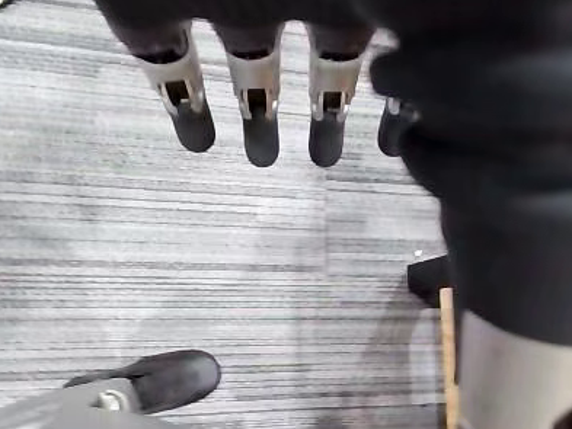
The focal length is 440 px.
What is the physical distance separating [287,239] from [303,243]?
0.097 ft

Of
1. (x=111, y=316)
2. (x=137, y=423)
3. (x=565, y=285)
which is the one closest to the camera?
(x=565, y=285)

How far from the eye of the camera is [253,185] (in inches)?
30.97

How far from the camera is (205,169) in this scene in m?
0.775

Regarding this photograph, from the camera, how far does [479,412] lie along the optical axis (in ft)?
0.256

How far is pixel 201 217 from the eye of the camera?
0.744 meters

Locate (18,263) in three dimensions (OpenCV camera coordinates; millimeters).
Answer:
(-390, 75, 660)

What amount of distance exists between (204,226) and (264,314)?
17.7cm

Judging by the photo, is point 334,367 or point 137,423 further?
point 334,367

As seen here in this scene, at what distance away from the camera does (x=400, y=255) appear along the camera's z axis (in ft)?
2.658

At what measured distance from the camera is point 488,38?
52 millimetres

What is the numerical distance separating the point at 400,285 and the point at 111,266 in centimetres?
49.2

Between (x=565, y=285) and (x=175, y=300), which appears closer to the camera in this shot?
(x=565, y=285)

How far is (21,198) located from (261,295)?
1.283 feet

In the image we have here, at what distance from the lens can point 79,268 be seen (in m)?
0.675

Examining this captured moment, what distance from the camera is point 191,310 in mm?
687

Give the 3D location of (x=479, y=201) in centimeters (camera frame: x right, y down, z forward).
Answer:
(2.7, -0.2, 6.1)

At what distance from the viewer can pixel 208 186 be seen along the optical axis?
2.514 ft

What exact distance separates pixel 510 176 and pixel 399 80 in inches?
0.79

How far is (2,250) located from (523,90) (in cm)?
75.6

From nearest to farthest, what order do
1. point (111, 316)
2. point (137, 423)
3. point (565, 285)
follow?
point (565, 285), point (137, 423), point (111, 316)

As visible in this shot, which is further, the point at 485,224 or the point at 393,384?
the point at 393,384

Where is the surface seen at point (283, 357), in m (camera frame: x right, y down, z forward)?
(-0.005, 0.231, 0.692)
